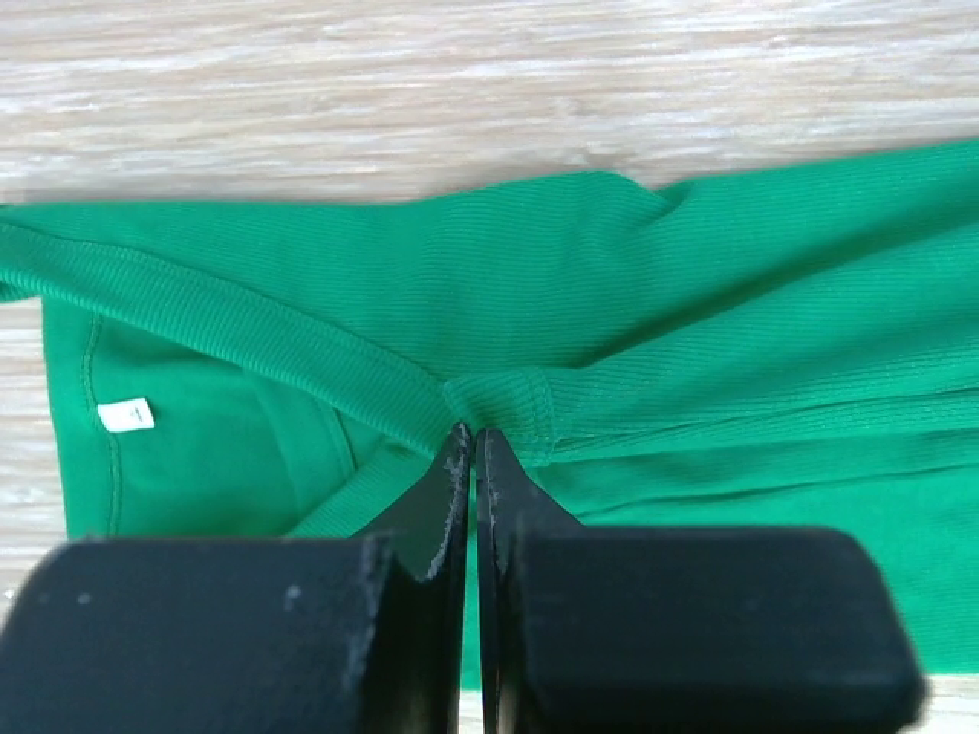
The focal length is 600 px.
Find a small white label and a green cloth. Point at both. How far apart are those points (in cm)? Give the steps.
Small white label: pixel (124, 416), depth: about 21.4 cm
Green cloth: pixel (745, 347), depth: about 17.6 cm
Offset in the image plane: about 20.8 cm
Depth offset = 21.4 - 17.6 = 3.8 cm
Distance = sqrt(offset in the image plane^2 + depth offset^2) = sqrt(20.8^2 + 3.8^2) = 21.1 cm
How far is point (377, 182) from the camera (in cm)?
20.0
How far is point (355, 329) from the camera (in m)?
0.20
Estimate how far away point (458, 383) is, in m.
0.18
